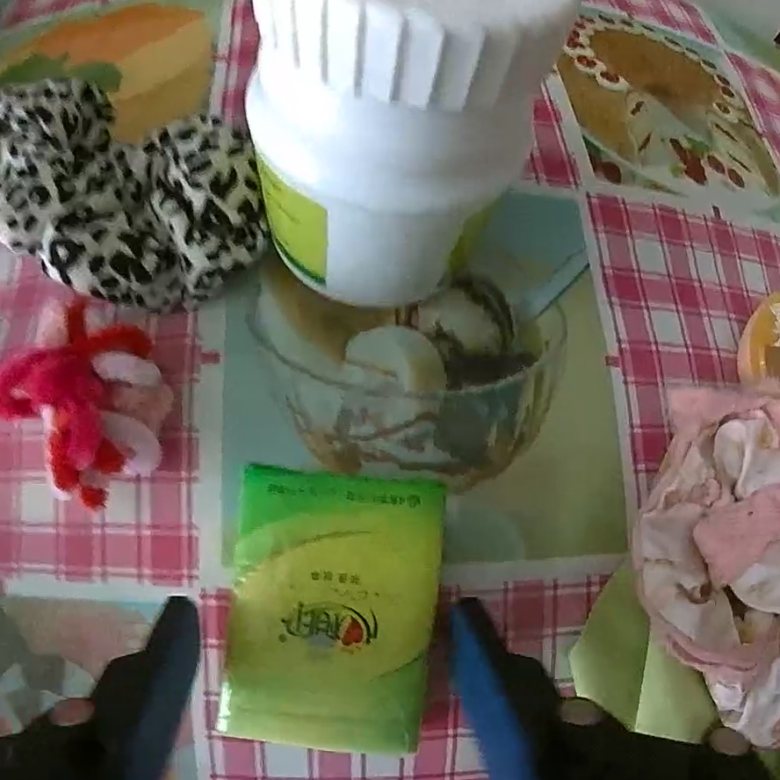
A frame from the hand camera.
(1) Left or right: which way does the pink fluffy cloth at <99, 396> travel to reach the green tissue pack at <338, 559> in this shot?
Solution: right
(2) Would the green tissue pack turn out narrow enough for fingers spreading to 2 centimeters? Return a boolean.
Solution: false
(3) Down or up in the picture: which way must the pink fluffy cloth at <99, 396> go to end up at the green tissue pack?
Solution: down
